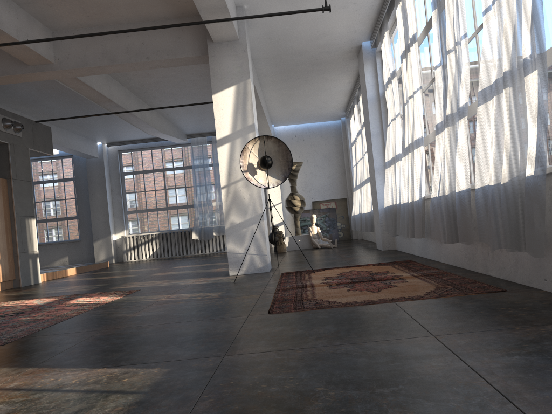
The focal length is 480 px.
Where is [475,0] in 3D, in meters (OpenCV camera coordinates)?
(1.67, -2.03, 4.46)

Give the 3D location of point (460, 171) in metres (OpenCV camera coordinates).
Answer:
(1.54, -0.43, 4.49)

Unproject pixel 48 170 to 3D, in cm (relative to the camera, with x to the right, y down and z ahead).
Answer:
(-835, -158, 1606)

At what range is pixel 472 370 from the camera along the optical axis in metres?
1.90

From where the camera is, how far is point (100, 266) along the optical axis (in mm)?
12780

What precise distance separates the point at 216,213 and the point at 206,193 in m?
0.88

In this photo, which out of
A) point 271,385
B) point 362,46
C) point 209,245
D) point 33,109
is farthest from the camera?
point 209,245

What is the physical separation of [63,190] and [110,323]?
1380 cm

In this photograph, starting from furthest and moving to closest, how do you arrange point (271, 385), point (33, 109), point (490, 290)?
1. point (33, 109)
2. point (490, 290)
3. point (271, 385)

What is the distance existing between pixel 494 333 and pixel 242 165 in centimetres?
462

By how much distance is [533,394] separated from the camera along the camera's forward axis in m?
1.61

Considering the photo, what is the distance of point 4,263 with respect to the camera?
8639 mm

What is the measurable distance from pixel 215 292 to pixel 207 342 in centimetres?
236

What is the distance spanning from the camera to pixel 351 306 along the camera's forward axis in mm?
3567

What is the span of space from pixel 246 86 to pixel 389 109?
2.62m

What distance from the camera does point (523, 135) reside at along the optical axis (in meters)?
3.35

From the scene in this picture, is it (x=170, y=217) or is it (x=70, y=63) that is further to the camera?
(x=170, y=217)

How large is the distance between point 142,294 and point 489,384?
15.8 feet

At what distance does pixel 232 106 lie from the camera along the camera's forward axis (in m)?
7.08

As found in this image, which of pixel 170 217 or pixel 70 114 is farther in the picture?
pixel 170 217

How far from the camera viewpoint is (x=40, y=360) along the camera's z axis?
2.82 metres

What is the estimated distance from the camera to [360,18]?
793cm

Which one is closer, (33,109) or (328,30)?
(328,30)
